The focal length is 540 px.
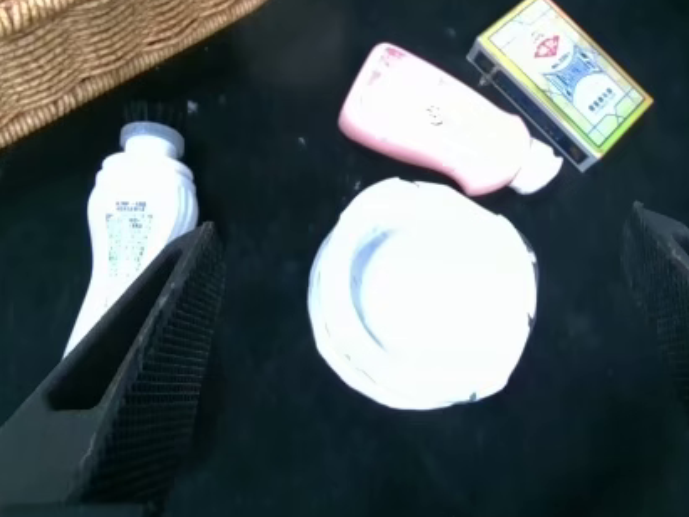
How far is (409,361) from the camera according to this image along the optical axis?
22.7 cm

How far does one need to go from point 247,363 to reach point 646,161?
25.6 cm

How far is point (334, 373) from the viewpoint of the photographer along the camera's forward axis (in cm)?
24.8

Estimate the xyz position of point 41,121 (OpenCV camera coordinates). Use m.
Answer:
(-0.139, -0.063, 0.257)

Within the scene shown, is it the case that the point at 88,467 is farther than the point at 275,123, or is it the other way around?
the point at 275,123

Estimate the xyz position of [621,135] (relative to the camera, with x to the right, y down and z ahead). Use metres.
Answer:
(0.156, -0.069, 0.294)

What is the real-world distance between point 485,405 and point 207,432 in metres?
0.126

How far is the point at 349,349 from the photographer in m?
0.229

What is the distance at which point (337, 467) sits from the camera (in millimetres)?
236

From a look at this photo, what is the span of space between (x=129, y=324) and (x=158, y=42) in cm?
21.0

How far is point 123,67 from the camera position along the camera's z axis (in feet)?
0.868

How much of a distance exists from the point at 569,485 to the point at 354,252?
15.1 cm

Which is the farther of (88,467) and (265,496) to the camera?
(265,496)

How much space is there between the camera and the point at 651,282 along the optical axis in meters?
0.103

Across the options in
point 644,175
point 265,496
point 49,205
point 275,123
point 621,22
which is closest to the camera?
point 265,496

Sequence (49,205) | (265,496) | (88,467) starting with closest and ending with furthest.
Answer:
1. (88,467)
2. (265,496)
3. (49,205)

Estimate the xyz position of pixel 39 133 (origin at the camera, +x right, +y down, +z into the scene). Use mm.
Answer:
(-141, -58, 258)

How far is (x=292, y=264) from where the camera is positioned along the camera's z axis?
0.259 m

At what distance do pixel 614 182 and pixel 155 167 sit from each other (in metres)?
0.247

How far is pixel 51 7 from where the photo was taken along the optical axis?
206mm

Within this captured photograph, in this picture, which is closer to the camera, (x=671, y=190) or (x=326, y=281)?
(x=326, y=281)

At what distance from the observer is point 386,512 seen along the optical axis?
23.3 centimetres

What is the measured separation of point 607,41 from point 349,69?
174 mm
